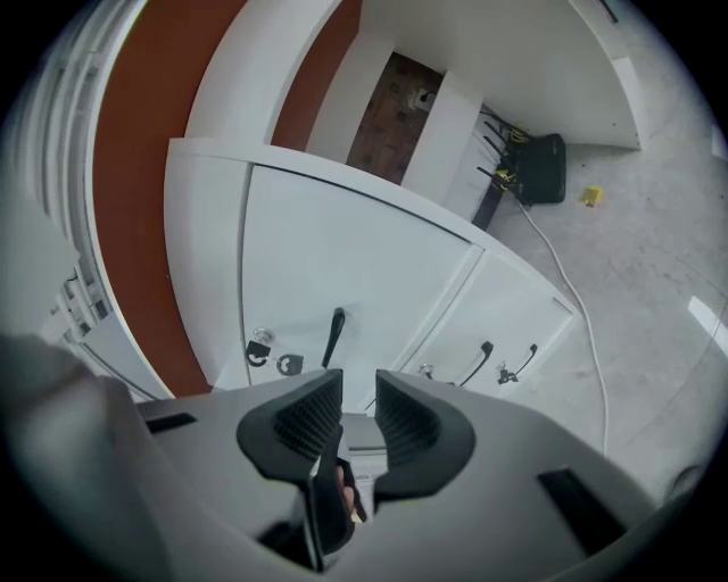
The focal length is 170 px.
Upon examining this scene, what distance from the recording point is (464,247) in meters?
0.128

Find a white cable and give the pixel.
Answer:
(569, 284)

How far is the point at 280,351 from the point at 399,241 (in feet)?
0.525

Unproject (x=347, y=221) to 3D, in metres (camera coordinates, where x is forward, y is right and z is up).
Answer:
(0.113, -0.010, 0.046)

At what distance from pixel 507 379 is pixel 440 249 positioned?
0.333 meters

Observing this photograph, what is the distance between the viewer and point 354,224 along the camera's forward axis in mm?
115

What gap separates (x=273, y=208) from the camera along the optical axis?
0.338ft

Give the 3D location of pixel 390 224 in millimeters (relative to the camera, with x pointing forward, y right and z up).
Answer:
(117, 20, 45)

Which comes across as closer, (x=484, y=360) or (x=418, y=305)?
(x=418, y=305)

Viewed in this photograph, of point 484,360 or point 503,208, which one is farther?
point 503,208

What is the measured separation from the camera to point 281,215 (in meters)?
0.106

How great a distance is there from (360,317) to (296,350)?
0.079 meters

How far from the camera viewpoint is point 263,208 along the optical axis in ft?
0.334

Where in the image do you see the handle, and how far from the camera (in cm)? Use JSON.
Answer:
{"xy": [334, 337], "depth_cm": 14.0}

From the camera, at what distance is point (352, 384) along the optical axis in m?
0.208

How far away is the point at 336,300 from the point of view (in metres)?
0.143

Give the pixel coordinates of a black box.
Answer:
(547, 152)

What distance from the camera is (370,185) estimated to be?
3.82 inches

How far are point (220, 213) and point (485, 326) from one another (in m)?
0.270

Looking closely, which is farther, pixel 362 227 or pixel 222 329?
pixel 222 329
